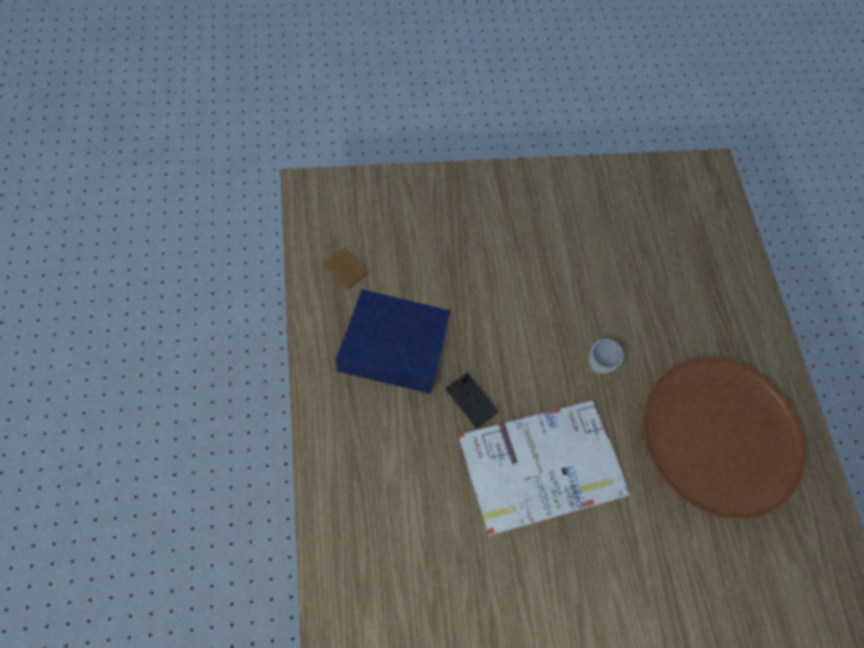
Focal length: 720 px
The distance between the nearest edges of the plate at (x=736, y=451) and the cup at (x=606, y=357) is 6 centimeters.
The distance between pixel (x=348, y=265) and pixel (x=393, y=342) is 15 centimeters.
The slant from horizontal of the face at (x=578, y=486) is 0 degrees.
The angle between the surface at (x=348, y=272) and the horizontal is 0 degrees.
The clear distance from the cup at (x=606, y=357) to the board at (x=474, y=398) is 15 centimeters.
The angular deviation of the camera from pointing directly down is 25 degrees.
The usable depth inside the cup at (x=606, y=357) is 4 centimeters.
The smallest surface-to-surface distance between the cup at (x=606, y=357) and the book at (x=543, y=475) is 4 centimeters.
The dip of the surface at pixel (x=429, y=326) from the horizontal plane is 19 degrees.
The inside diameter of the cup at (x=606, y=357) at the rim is 4 centimeters.
